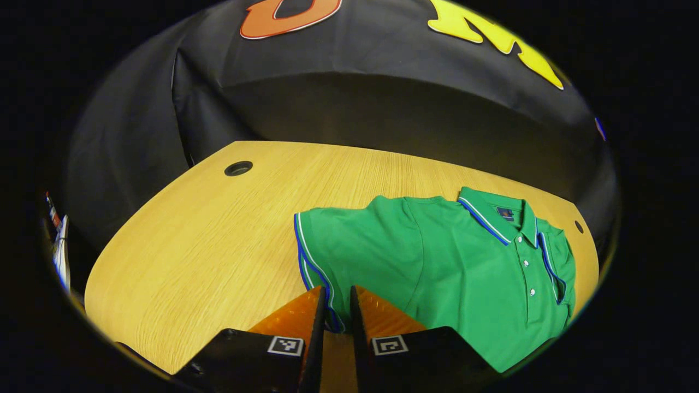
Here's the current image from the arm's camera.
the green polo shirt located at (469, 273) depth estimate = 12.8 cm
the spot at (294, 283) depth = 12.6 cm
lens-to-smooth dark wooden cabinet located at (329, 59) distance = Can't see any smooth dark wooden cabinet
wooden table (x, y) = (207, 234)
